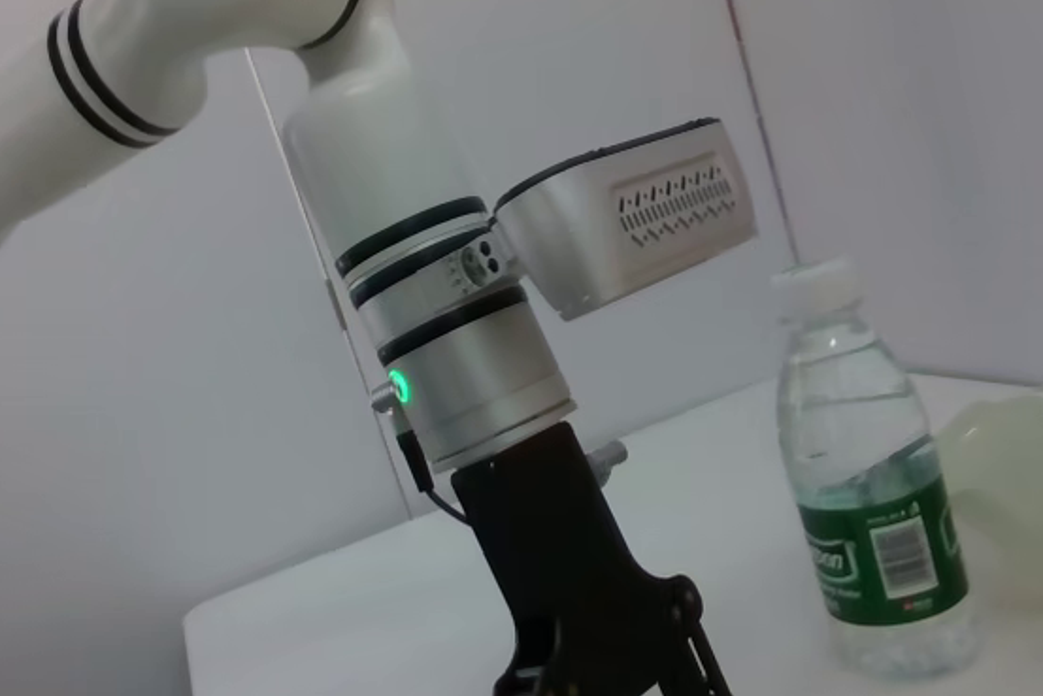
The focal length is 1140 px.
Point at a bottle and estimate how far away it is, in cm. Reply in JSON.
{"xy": [857, 447], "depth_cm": 46.3}
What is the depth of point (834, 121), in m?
0.905
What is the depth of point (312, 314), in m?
0.926
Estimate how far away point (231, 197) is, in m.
0.892
